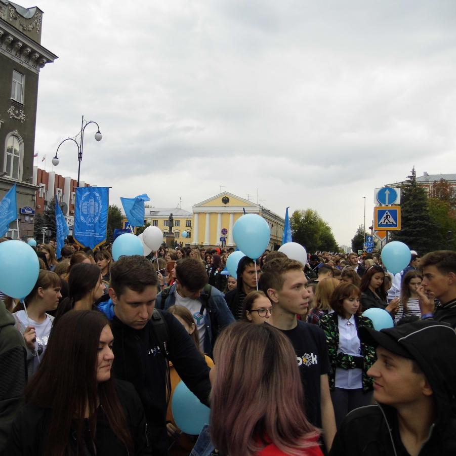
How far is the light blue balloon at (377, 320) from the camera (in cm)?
535.2
